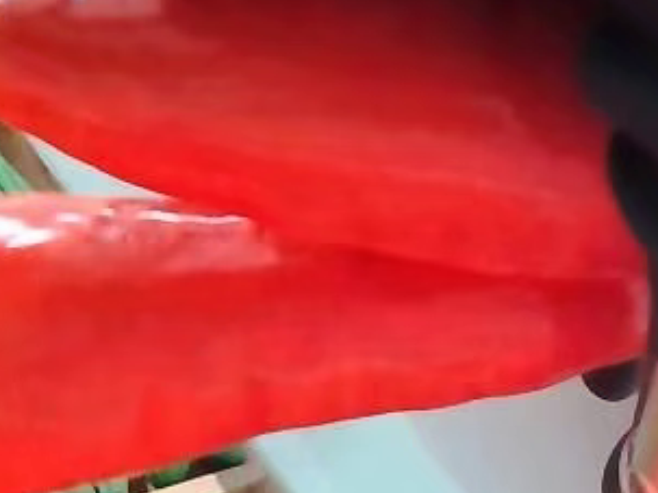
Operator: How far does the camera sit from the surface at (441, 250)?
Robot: Depth: 8.6 centimeters.
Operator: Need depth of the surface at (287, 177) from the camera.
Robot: 8.5 centimeters.
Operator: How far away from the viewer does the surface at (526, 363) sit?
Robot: 9.0 centimeters or so.
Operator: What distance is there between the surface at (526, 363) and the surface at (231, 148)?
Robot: Close to 4.7 centimeters.
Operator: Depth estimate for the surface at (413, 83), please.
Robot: 7.9 centimeters or so.
